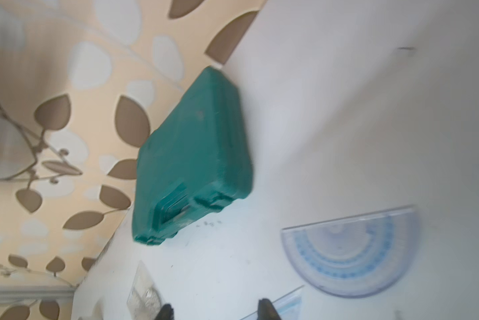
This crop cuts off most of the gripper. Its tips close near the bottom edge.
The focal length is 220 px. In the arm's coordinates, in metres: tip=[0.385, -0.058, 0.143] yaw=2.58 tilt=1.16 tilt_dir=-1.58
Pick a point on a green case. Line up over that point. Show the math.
Green case: at (193, 162)
Spot straight below the gripper: (345, 310)
Offset right in the picture ≈ -0.127 m
Offset up in the picture ≈ 0.159 m
Picture right, in the arm's axes = (cos(yaw), sin(yaw)) = (cos(2.58), sin(2.58)) = (-0.846, 0.533)
Picture up, in the arm's axes = (-sin(yaw), cos(yaw)) = (-0.533, -0.846)
Move = offset right · picture right + offset up · picture up = -0.127 · (-0.846, 0.533) + 0.159 · (-0.533, -0.846) = (0.023, -0.202) m
Target = tip + move = (0.385, -0.058) + (0.023, -0.202) = (0.408, -0.260) m
Length of the move = √(0.023² + (-0.202)²) = 0.203 m
Lined up before the move (within 0.02 m)? 0.203 ≥ 0.02, so no
